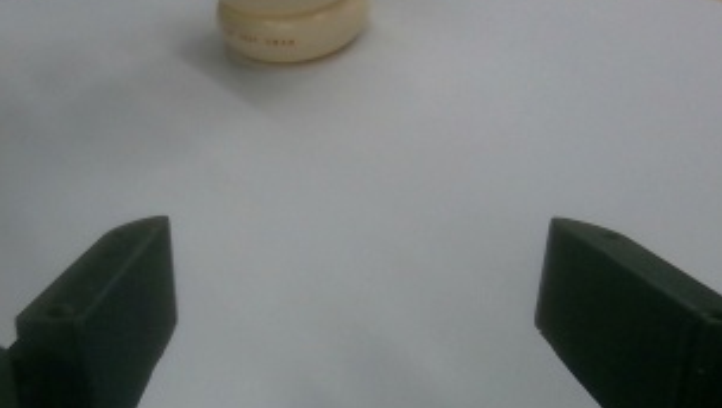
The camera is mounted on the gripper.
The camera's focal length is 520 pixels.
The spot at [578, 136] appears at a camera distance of 0.274 m.
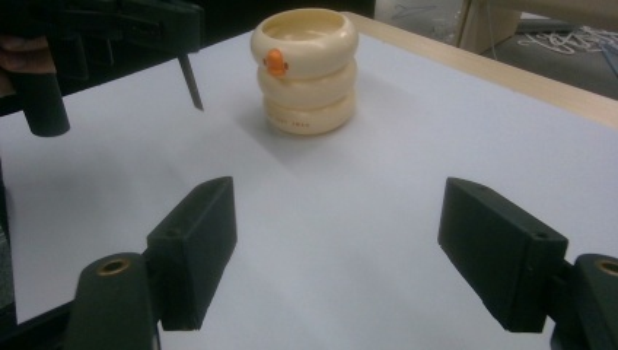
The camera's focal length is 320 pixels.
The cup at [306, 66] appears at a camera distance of 0.273 m.
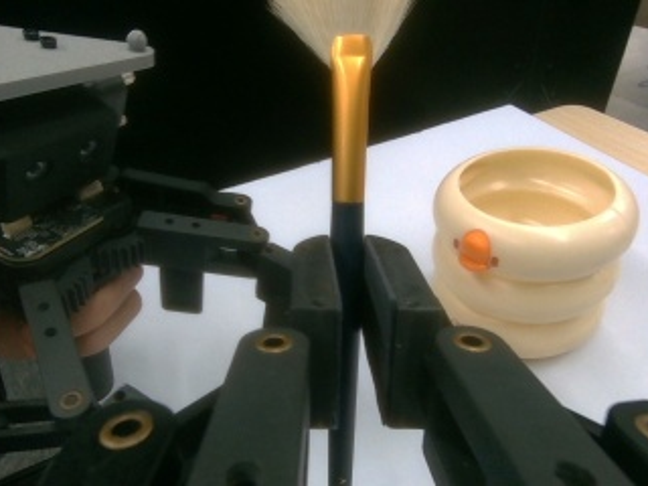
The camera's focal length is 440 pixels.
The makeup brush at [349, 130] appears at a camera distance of 0.084 m.
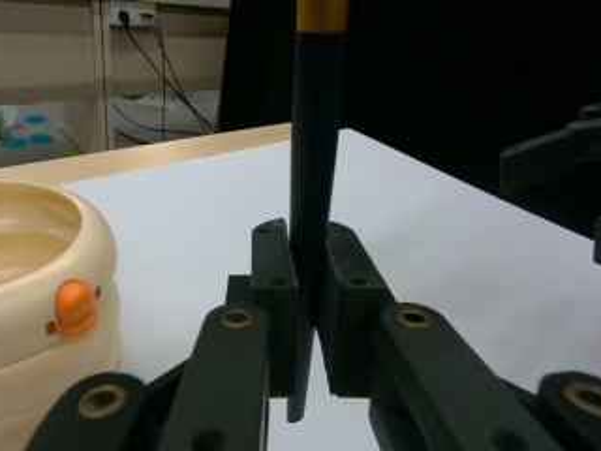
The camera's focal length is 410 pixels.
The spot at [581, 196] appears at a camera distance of 0.872 m.
